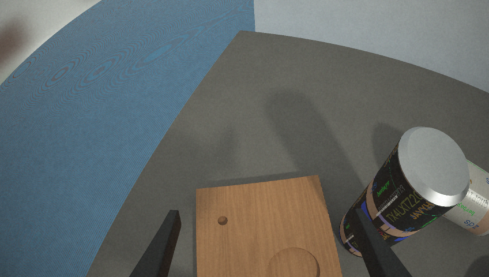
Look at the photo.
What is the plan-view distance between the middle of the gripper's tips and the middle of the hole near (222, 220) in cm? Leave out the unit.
5.4
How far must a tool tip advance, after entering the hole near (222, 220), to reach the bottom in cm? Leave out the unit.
0.5
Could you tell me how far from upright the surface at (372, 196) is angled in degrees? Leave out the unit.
0
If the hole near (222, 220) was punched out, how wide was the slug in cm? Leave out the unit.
0.9
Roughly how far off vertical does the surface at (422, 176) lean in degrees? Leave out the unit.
89
